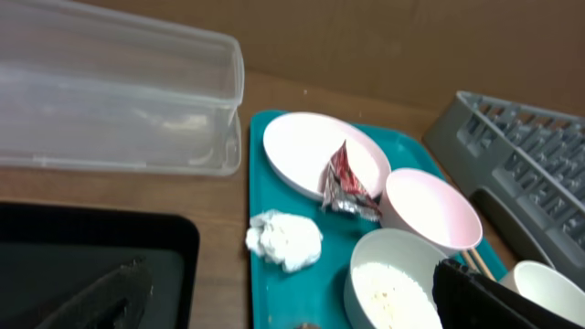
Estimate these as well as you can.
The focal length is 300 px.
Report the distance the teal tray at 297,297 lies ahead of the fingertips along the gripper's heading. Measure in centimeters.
approx. 11.9 centimeters
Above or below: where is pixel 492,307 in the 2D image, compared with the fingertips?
below
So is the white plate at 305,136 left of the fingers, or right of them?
right
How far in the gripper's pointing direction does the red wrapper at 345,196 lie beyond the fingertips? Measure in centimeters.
approx. 20.3 centimeters
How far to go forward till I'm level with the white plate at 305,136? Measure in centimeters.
approx. 36.7 centimeters
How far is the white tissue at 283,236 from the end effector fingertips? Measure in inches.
approx. 7.2 inches
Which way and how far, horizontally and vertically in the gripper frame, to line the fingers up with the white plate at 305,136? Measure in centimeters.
1.9 centimeters to the right, 9.2 centimeters down
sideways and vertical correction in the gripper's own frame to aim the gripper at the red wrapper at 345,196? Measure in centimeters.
5.7 centimeters to the right, 9.8 centimeters down
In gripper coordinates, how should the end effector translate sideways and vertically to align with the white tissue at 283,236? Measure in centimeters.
0.8 centimeters to the left, 10.7 centimeters down
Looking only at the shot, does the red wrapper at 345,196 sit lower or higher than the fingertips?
higher
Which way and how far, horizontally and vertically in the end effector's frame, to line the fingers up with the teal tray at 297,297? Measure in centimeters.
0.5 centimeters to the right, 15.5 centimeters down
